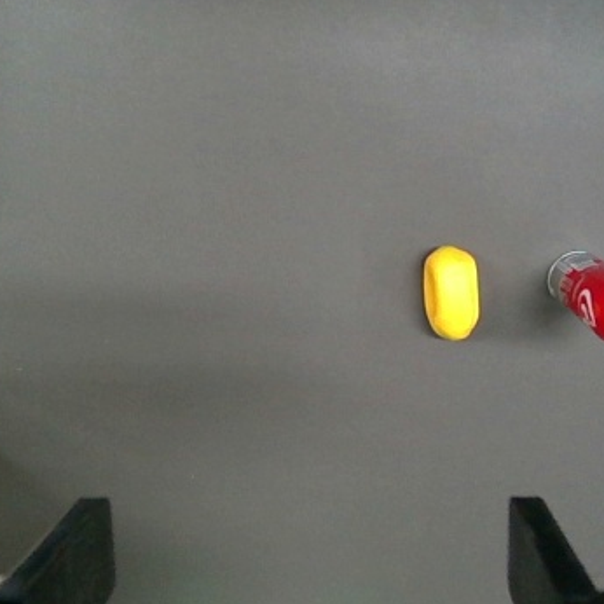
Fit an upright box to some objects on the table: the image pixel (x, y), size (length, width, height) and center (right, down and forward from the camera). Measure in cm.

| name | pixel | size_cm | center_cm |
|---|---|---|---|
| yellow object | [451, 281] | [7.7, 4.3, 4.6] | [12.7, -1.1, 57.3] |

